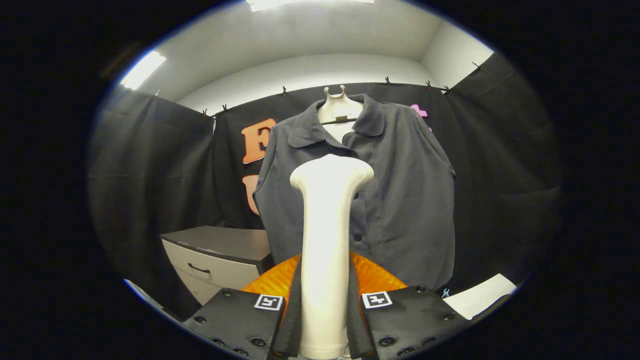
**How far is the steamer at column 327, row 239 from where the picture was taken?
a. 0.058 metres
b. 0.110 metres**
b

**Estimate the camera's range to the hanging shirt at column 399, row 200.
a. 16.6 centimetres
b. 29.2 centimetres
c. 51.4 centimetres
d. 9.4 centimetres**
b

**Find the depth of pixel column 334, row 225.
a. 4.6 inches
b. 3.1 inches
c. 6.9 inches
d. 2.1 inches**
a

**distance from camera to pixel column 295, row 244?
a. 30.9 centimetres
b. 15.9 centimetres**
a

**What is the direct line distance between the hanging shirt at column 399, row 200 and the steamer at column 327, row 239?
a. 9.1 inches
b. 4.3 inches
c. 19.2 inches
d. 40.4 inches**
a

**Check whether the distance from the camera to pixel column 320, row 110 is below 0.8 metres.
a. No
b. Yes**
b

